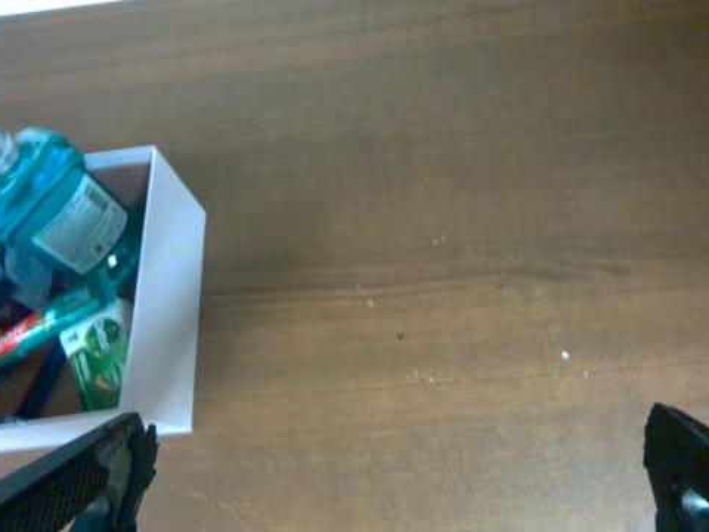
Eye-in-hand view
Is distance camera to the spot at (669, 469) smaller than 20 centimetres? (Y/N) Y
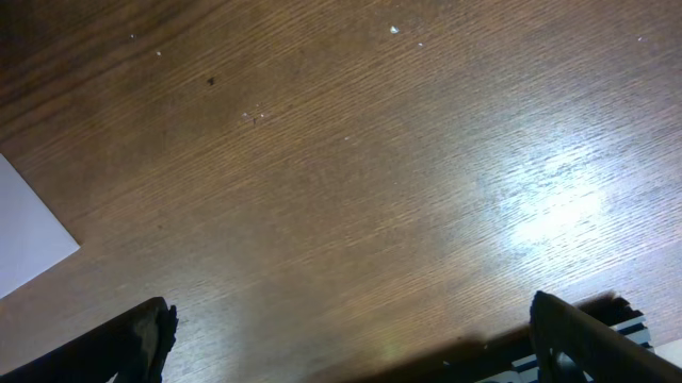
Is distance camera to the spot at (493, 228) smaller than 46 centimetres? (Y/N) Y
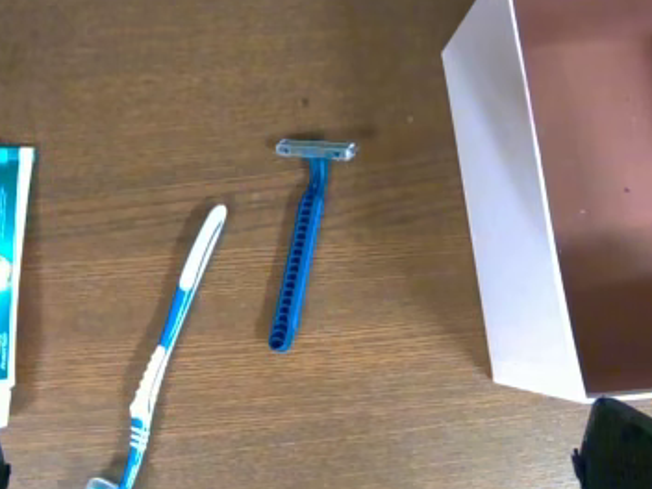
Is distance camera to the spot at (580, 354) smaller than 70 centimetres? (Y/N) Y
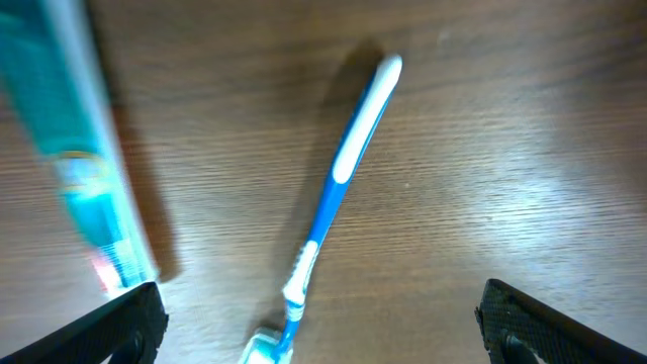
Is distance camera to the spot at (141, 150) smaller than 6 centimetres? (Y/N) N
